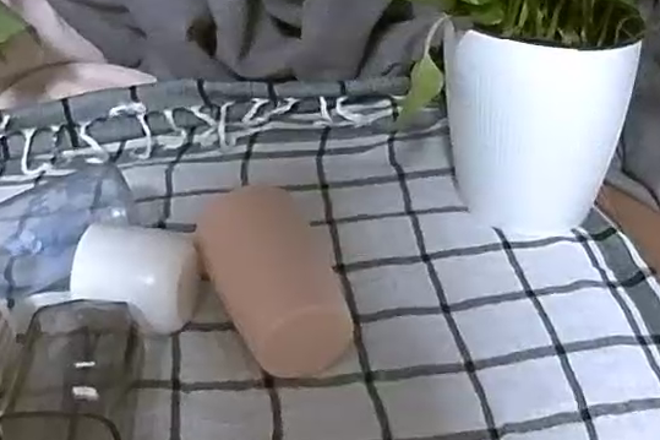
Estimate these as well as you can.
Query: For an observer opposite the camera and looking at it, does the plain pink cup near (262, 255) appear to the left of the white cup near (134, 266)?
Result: Yes.
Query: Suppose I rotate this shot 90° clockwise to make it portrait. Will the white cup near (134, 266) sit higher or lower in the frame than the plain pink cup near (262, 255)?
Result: Higher.
